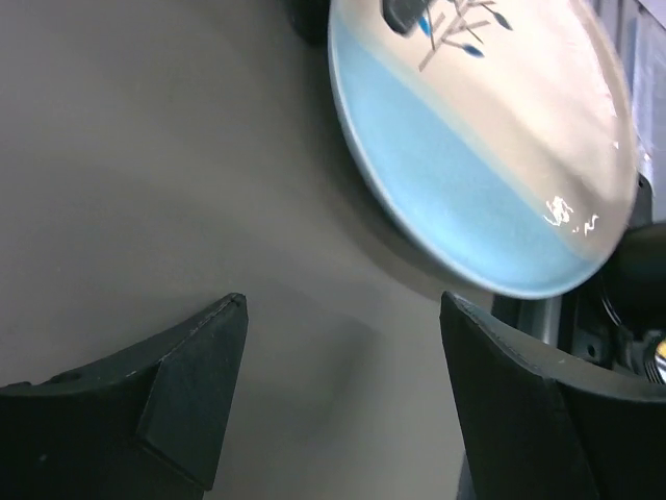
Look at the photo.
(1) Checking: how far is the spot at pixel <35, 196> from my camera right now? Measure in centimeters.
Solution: Estimated at 13.1 cm.
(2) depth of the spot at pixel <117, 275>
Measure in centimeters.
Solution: About 13.6 cm.
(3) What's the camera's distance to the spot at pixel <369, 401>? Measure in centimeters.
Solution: Approximately 16.9 cm.
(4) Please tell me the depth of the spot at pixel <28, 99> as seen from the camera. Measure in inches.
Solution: Close to 5.3 in.
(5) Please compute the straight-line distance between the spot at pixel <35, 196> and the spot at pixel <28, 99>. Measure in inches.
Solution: About 1.4 in apart.
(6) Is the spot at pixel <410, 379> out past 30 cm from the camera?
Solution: No
